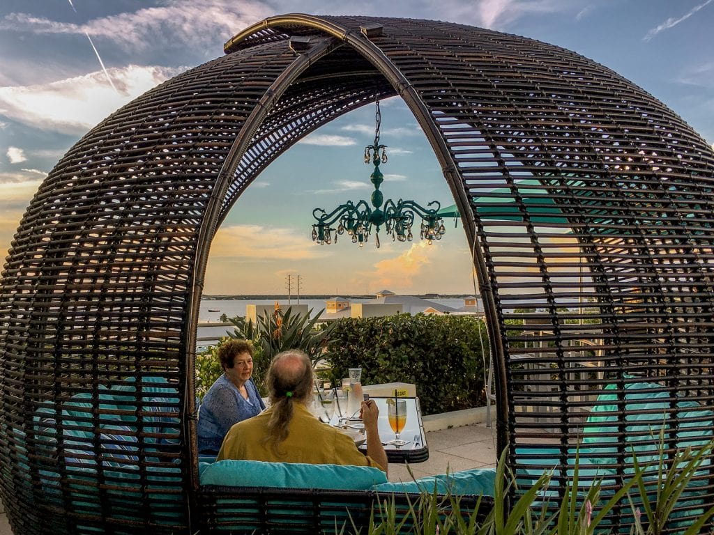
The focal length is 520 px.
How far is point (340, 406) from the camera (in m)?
3.21
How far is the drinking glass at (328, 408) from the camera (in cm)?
321.7
